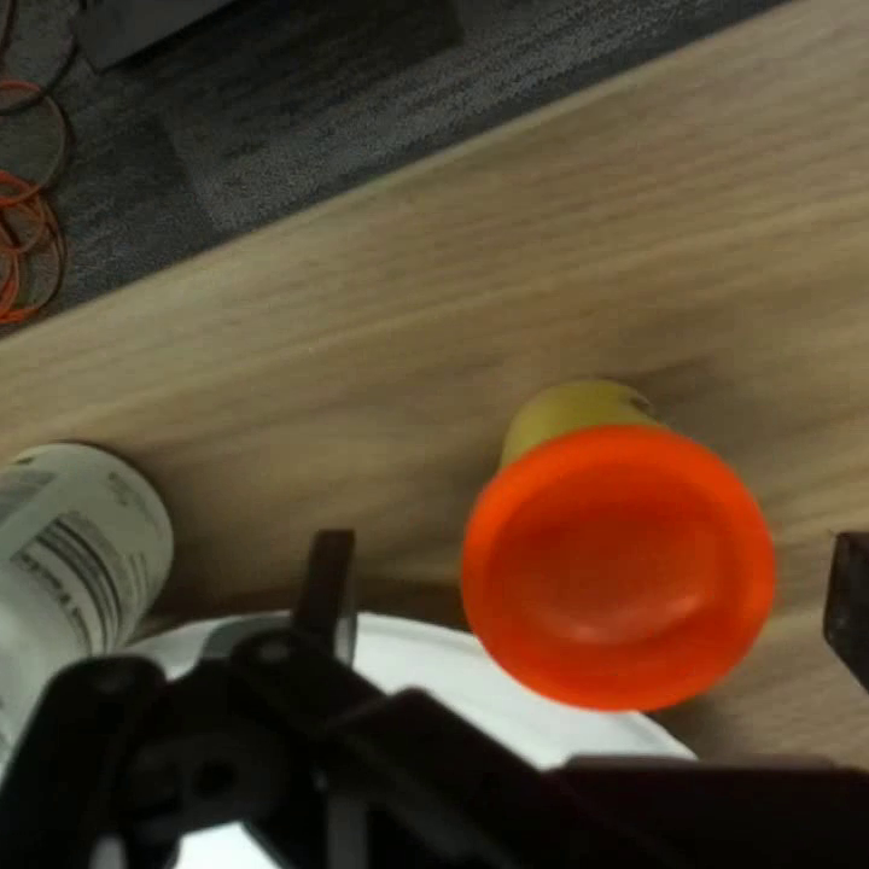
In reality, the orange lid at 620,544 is 5.0 cm wide.
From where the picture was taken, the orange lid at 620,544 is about 14.7 cm away.
